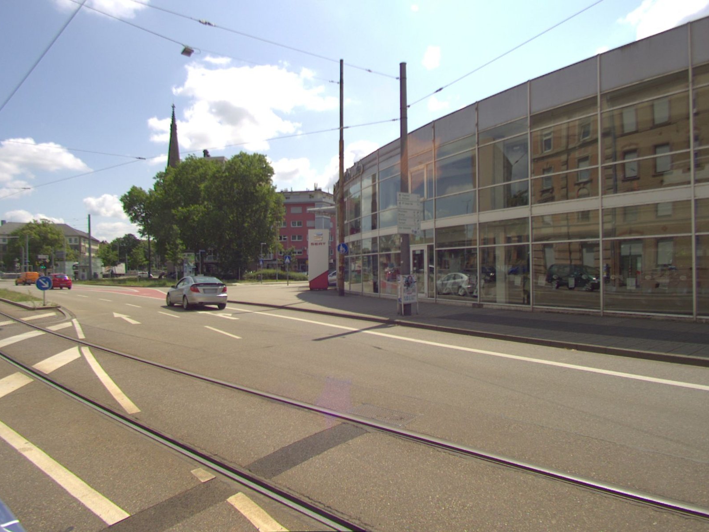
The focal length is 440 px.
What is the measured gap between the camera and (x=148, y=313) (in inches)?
645

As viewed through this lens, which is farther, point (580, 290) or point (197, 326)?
point (580, 290)

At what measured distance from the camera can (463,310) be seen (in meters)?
15.4

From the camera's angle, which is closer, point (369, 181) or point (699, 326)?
point (699, 326)

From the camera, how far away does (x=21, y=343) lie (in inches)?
339

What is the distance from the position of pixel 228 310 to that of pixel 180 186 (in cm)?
5904

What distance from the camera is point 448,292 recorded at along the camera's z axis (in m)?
18.3

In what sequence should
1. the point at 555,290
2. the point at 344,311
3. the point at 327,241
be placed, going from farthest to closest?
1. the point at 327,241
2. the point at 344,311
3. the point at 555,290

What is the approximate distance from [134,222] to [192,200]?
14.5 m

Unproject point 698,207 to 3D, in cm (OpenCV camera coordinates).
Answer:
(884, -147, 1205)

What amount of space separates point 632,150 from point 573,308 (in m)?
9.40

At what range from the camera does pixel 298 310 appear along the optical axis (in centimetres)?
1770

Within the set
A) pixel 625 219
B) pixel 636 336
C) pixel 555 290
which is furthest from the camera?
pixel 555 290

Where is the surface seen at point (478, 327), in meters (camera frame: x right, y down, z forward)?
(3.04, 1.48, 11.11)

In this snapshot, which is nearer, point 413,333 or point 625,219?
point 413,333

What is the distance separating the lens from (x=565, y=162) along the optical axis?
67.7 feet

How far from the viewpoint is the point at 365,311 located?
15.9 meters

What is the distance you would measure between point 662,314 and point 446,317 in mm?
5298

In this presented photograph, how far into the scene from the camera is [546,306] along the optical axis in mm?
14051

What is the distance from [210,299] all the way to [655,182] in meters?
15.2

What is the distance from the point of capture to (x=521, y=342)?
9.58 meters

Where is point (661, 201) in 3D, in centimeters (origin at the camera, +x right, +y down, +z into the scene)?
(765, -156, 1162)

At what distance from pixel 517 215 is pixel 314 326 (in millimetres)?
7512
